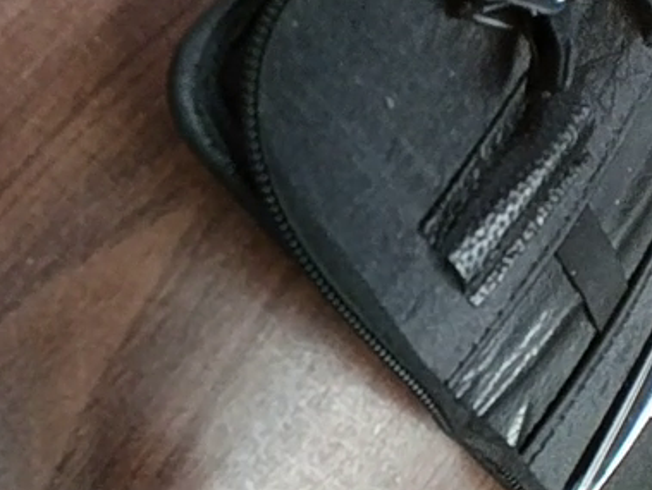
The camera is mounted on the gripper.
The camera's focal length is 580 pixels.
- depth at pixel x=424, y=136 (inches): 4.3
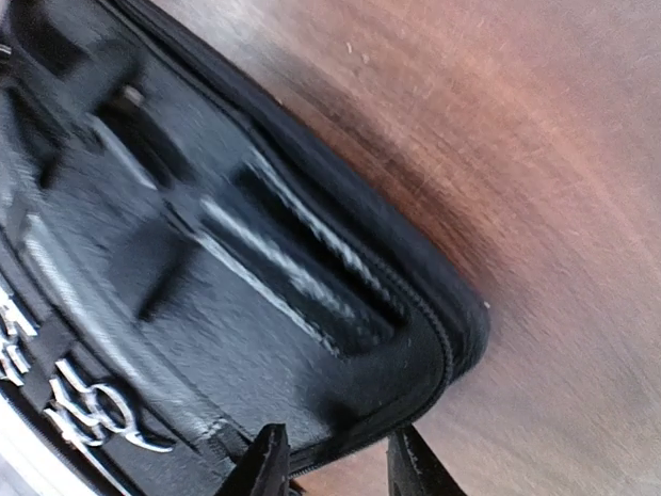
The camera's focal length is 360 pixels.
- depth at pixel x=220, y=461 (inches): 4.8
